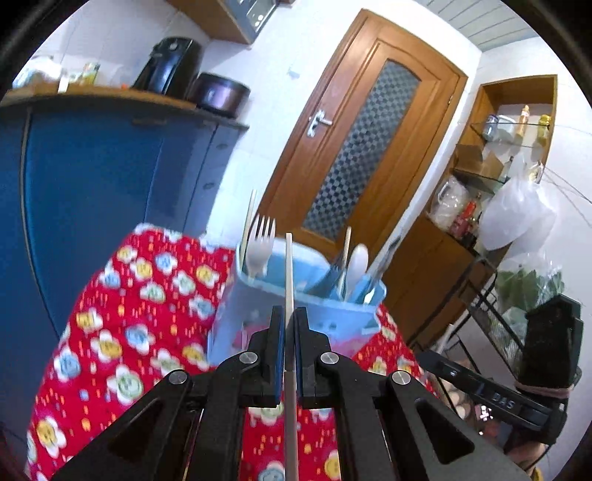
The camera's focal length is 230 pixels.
The depth at the surface at 388,305 is 118.3cm.
The distance of the surface at 388,305 from the surface at 158,329 is about 119.8cm.
In this image, the depth of the surface at 267,395 is roughly 6.6cm.
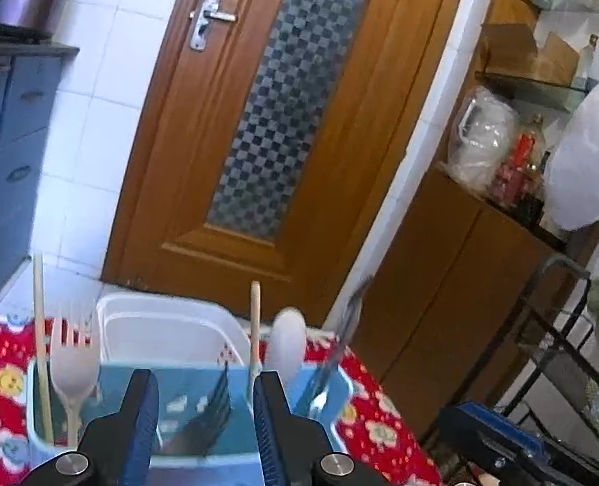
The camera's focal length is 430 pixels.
The depth at the surface at 459,91 is 129.5cm.
The distance of the surface at 32,107 from the surface at 516,413 is about 134.8cm.
In this image, the depth of the surface at 38,396 is roughly 16.2cm.
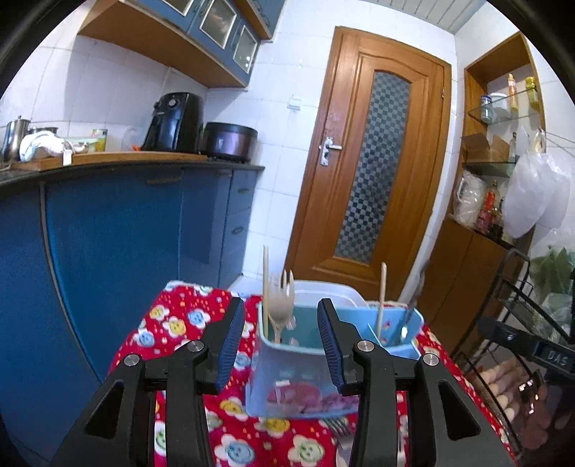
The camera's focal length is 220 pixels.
The depth at the surface at 204,176 is 75.9cm.
The distance of the surface at 357,170 from the surface at 309,360 is about 127.4cm.
In this image, the depth of the surface at 248,277 is roughly 160.2cm.
